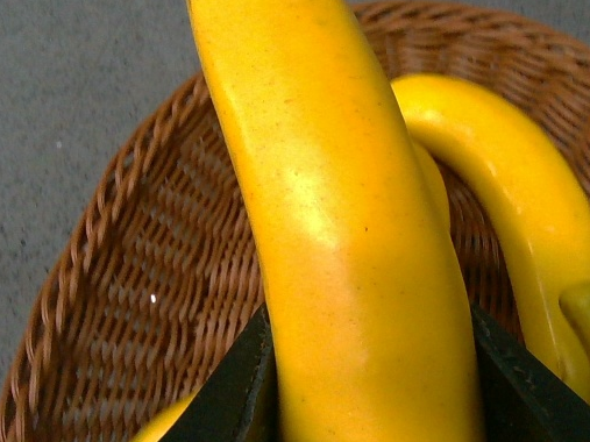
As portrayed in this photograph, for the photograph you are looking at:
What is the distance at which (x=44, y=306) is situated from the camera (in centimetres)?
18.1

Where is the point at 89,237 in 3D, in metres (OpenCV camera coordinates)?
(-0.084, 0.007, 0.192)

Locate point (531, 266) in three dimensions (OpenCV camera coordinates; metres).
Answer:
(0.096, 0.019, 0.184)

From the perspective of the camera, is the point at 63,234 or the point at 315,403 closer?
the point at 315,403

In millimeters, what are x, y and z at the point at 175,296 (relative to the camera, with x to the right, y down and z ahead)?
(-56, 35, 222)

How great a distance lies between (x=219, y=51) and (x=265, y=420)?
66 millimetres

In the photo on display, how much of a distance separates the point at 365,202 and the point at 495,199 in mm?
148

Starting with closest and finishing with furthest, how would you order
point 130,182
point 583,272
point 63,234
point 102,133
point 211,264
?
point 583,272, point 130,182, point 211,264, point 63,234, point 102,133

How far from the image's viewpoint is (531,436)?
0.068m

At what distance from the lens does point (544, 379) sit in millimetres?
71

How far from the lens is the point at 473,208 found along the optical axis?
226 millimetres

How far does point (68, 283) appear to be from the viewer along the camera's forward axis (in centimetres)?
18.5

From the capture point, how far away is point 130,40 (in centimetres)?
32.6

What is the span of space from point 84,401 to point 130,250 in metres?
0.062

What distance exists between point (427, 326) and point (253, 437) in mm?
32

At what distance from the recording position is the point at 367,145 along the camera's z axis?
0.079 m

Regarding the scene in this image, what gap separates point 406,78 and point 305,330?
18.7 centimetres

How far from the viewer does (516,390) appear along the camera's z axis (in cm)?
7.0

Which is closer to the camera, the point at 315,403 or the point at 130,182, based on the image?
the point at 315,403

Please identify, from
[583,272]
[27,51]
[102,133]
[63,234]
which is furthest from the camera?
[27,51]

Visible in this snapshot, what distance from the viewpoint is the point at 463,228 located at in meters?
0.226

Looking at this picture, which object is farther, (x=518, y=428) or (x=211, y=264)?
(x=211, y=264)

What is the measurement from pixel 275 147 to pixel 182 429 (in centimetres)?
4.6
